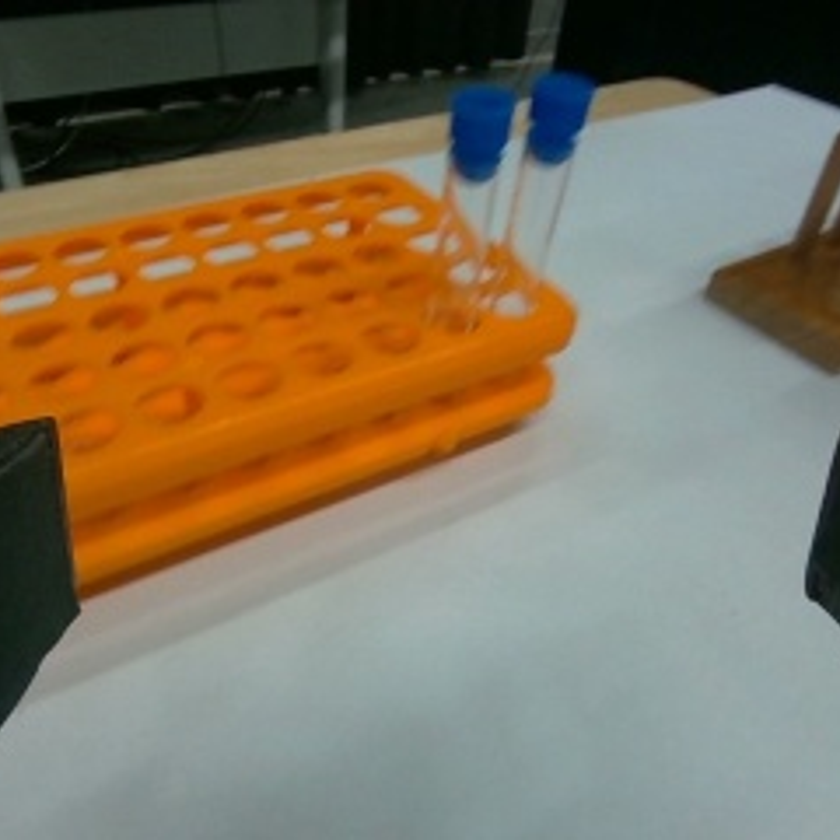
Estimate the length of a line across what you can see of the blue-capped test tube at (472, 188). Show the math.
Real size ≈ 6.9 cm
Edges: (455, 331), (485, 84)
Apparent size = sqrt((485 - 455)^2 + (331 - 84)^2) = 249 px
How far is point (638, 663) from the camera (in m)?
0.20
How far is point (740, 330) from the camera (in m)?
0.33
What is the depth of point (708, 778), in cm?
18.0
